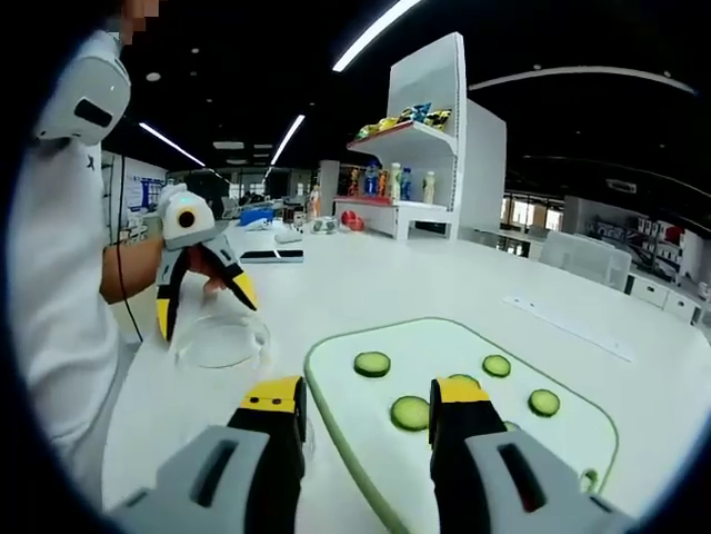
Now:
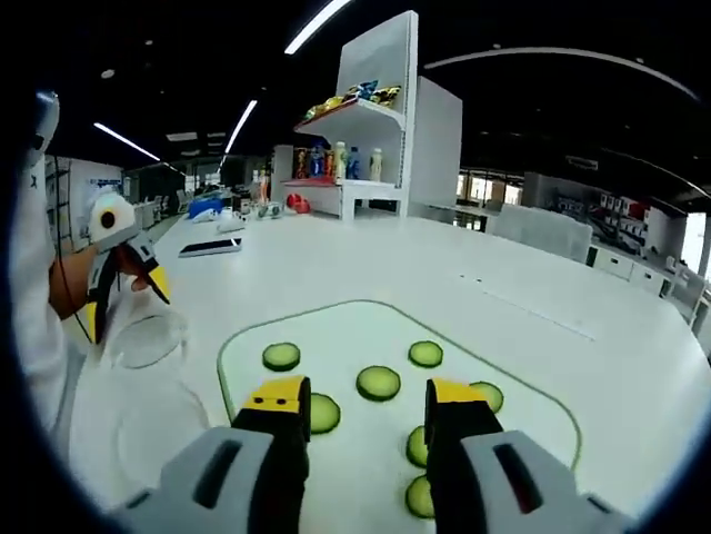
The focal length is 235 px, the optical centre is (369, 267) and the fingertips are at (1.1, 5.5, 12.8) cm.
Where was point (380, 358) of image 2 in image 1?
[461, 367]
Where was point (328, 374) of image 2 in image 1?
[417, 380]
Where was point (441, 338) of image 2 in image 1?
[507, 353]
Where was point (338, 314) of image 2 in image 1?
[416, 329]
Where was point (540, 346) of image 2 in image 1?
[585, 364]
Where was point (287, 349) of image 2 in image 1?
[378, 358]
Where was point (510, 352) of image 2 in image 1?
[562, 368]
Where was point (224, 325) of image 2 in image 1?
[303, 334]
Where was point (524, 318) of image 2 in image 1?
[570, 339]
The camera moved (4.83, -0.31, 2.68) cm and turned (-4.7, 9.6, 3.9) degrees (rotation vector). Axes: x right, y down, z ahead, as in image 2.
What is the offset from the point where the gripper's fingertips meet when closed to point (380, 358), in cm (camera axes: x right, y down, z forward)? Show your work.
Same point in image 1: (461, 367)
Lens distortion: too large to triangulate
Depth by eye ≈ 19.3 cm
Right of the camera ≈ 1.0 cm
Down from the camera ≈ 7.9 cm
Offset = (right, down, depth) - fingertips = (1.0, 7.9, 19.3) - (1.1, 5.5, 12.8) = (-0.1, 2.4, 6.5) cm
Between the fingers? no
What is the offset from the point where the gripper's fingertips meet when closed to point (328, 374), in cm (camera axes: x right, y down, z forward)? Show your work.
Same point in image 1: (417, 380)
Lens distortion: too large to triangulate
Depth by eye ≈ 16.9 cm
Right of the camera ≈ -3.2 cm
Down from the camera ≈ 8.4 cm
Offset = (right, down, depth) - fingertips = (-3.2, 8.4, 16.9) - (1.1, 5.5, 12.8) = (-4.3, 2.9, 4.1) cm
Between the fingers? no
